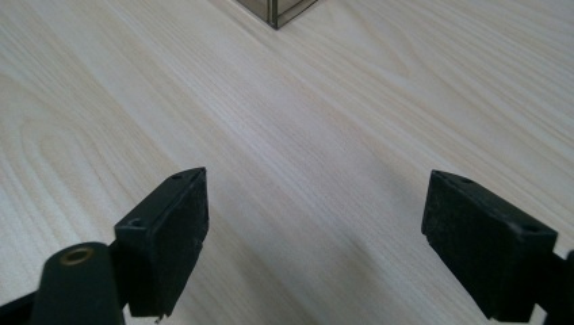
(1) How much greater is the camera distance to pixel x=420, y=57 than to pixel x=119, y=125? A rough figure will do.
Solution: Estimated 0.03 metres.
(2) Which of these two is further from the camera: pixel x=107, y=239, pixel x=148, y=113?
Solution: Pixel x=148, y=113, it's more distant.
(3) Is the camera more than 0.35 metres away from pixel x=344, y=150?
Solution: no
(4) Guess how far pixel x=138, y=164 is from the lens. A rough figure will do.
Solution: About 0.14 metres from the camera.
